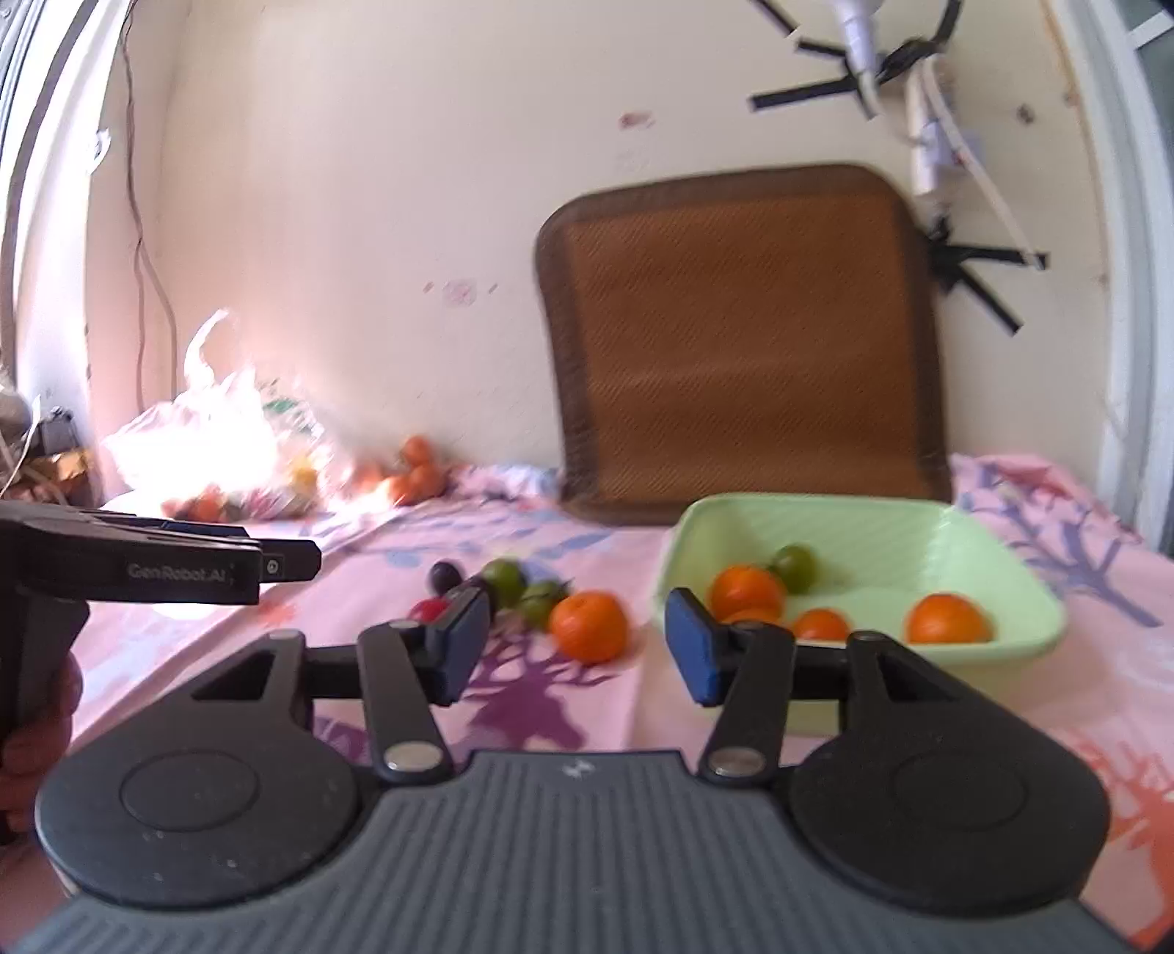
How broad is the loose orange, in mm? 38 millimetres
Estimate how far the loose orange at x=589, y=626 lies from the green basin at x=984, y=547 in the physical scene. (Unit: mm) 201 millimetres
What's the distance from my viewpoint to the loose orange, in mm? 235 millimetres
